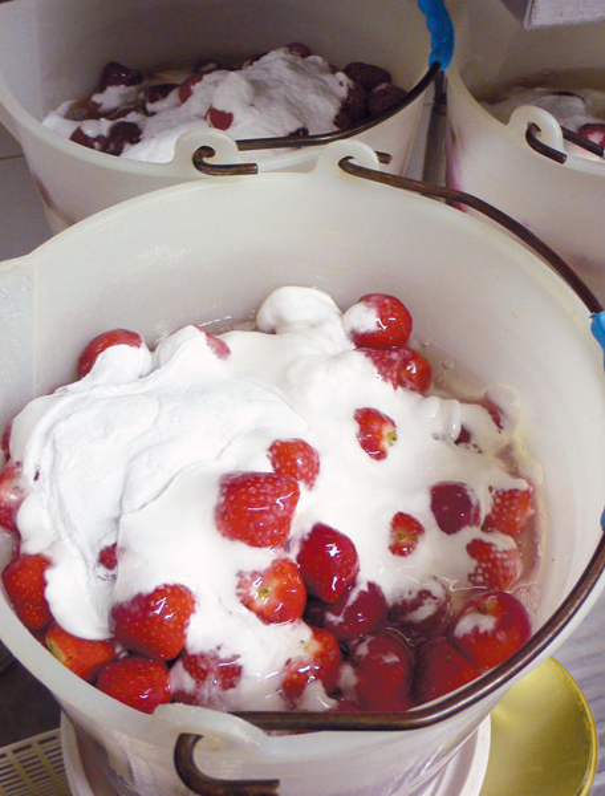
distance from camera to the curved metal rod near (349,130)? Give it in inches.
24.1 inches
I want to know how far the strawberry near (256,507) is from the curved metal rod near (349,130). Give it in inches.
8.4 inches
What's the depth of the strawberry near (256,507) in this frame? Give it in inches.
21.1 inches
How far into the scene is the spot at pixel (146,559), counting from the camera? Give it in inches.
20.9 inches
For this image, is the spot at pixel (514,629) less than 27 inches away from the camera? (yes/no)
yes
For this image, determine the depth of the spot at pixel (380,523). Give it in inches.
22.8 inches
Estimate depth: the spot at pixel (484,545). Give it in inches.
22.9 inches
